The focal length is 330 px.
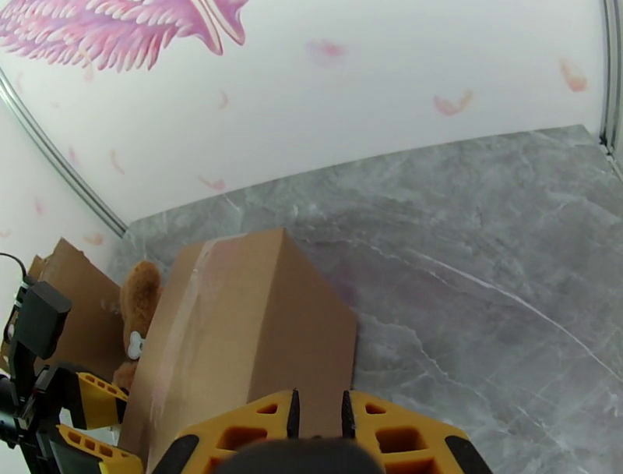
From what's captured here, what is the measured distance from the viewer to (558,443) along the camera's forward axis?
0.187m

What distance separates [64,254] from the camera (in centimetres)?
36.8

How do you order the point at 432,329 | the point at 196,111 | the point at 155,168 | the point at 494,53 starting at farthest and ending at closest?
the point at 155,168, the point at 196,111, the point at 494,53, the point at 432,329

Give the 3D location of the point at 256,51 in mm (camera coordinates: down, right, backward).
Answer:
(-280, -96, -427)

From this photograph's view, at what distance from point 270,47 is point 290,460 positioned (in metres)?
0.496

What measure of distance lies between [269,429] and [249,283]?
6.75 inches

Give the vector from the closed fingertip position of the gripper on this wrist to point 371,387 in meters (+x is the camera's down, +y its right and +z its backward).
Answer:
(0.106, 0.050, -0.224)

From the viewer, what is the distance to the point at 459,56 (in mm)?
383

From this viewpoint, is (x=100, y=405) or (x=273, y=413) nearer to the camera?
(x=273, y=413)

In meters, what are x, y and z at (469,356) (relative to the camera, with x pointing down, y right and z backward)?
(0.120, 0.151, -0.290)

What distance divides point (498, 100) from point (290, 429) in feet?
1.708

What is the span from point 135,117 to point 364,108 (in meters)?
0.440

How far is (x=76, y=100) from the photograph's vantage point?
502 mm

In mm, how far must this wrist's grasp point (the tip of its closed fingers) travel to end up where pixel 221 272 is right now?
184

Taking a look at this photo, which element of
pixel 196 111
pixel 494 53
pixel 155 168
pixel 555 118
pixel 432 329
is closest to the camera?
pixel 432 329

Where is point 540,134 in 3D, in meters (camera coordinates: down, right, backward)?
(-0.171, 0.365, -0.427)

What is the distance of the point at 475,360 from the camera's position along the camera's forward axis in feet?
0.935

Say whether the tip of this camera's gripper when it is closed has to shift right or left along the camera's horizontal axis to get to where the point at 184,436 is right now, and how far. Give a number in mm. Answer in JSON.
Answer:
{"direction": "left", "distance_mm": 33}

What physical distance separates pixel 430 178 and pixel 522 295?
0.230 m

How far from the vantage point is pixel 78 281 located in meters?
0.384

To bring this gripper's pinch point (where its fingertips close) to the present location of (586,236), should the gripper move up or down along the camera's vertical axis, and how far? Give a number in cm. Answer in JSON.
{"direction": "up", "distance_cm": 5.0}

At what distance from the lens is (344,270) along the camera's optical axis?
0.425m

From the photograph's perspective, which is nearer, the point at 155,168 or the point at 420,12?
the point at 420,12

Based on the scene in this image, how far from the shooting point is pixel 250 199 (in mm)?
616

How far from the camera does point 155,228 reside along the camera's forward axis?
0.721 meters

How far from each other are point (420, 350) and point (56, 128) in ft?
2.912
